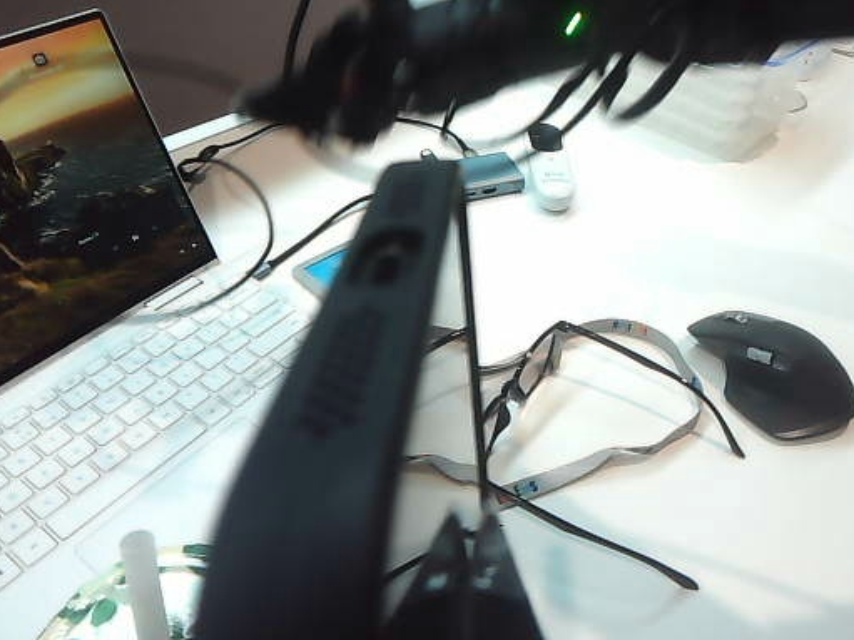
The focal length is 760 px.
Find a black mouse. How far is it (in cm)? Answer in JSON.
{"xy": [776, 373], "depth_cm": 50.4}
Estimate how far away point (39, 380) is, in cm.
48.9
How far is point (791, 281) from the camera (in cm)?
63.9
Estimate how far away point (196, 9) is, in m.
0.662
